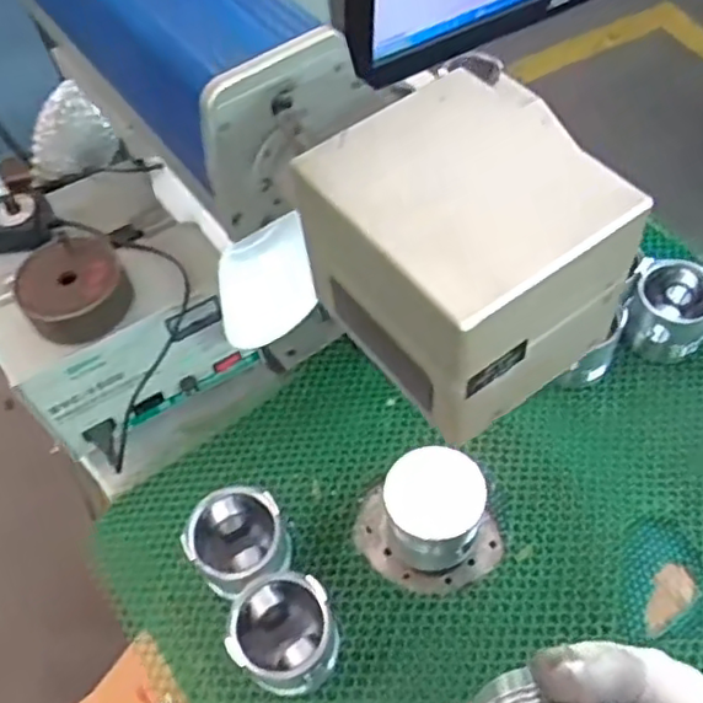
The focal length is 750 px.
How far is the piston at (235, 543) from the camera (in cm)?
61.0
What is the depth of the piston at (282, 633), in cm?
57.0
